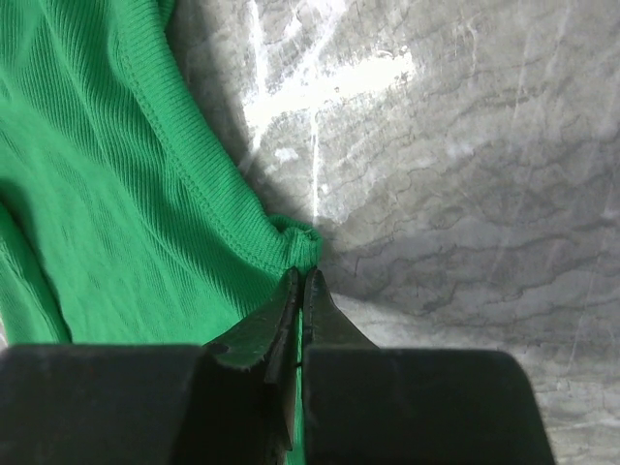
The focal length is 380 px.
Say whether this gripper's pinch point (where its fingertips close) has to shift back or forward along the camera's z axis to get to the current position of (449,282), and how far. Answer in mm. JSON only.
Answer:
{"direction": "back", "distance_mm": 21}

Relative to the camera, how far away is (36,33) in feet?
0.523

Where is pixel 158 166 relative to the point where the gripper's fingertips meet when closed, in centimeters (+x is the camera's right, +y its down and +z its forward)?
(-6.1, -4.5, 0.9)

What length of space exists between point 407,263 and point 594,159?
2.41 inches

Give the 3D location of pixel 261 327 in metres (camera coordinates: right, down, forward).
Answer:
(-0.013, 0.022, 0.088)

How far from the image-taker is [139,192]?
159 mm

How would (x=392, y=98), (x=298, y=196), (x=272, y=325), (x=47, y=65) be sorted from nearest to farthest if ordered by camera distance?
(x=272, y=325) → (x=392, y=98) → (x=298, y=196) → (x=47, y=65)

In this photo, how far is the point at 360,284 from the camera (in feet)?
0.472

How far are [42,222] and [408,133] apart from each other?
0.219m

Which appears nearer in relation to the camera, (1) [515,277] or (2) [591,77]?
(2) [591,77]

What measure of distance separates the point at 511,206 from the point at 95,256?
0.209 meters

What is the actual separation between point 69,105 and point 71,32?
0.036 meters

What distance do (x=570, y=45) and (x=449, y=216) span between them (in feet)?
0.174

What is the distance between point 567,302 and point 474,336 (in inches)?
1.23

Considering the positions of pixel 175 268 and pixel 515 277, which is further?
pixel 175 268

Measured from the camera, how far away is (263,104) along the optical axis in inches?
5.20

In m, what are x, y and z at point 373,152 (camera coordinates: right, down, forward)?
(0.018, -0.025, 0.122)

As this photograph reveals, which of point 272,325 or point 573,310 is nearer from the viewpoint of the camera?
point 272,325

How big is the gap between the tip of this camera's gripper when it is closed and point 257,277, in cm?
2.3

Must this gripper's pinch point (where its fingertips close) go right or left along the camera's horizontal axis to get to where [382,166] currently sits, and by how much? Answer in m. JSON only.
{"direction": "right", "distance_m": 0.026}

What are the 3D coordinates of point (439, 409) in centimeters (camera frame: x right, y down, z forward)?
(1.0, 1.4, 3.0)

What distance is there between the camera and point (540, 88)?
0.315 ft

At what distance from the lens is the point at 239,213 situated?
14.8 cm

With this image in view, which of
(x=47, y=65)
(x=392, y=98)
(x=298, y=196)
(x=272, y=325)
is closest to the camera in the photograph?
(x=272, y=325)

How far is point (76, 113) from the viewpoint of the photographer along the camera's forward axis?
0.167 metres

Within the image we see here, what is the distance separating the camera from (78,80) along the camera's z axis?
14.7 cm

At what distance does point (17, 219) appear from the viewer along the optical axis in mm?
231
